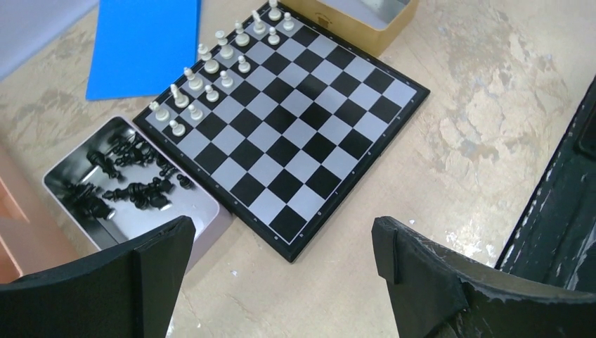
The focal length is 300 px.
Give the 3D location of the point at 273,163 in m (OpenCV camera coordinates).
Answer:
(-0.036, -0.011, 0.367)

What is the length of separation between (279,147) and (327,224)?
0.109 meters

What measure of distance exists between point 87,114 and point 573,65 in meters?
0.686

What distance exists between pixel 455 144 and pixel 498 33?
20.3 cm

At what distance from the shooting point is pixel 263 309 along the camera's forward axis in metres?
0.324

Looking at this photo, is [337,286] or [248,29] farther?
[248,29]

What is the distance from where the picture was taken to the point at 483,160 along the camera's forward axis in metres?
0.372

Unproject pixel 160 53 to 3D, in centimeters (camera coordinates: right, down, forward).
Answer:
(-21.4, -17.9, 45.3)

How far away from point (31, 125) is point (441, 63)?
1.935 feet

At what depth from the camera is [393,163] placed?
377 millimetres

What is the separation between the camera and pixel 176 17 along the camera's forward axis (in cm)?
47.0

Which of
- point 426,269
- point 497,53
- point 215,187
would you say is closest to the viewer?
point 426,269

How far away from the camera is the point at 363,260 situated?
338 mm

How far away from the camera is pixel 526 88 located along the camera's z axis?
0.405 metres

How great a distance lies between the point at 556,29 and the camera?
17.24 inches

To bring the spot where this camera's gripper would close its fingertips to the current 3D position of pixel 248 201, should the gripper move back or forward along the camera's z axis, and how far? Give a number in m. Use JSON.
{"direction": "forward", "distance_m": 0.203}

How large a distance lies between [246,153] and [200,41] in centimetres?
22.0

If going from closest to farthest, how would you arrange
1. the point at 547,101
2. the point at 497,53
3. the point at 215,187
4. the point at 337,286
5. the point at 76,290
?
the point at 76,290 < the point at 337,286 < the point at 215,187 < the point at 547,101 < the point at 497,53

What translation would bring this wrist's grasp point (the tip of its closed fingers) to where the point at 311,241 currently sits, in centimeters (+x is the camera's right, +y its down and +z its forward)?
(1.8, 5.5, 19.9)

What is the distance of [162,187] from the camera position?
367 mm

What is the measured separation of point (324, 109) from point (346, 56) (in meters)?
0.090

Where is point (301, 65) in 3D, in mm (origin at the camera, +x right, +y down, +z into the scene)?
(-1, -147, 417)

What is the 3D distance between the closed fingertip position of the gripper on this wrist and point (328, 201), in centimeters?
20.2

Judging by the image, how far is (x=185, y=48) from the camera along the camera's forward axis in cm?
45.3

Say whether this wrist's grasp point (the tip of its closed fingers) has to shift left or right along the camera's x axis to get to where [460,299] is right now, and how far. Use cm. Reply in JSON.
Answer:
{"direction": "right", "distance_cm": 4.7}

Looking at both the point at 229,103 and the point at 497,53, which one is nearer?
the point at 229,103
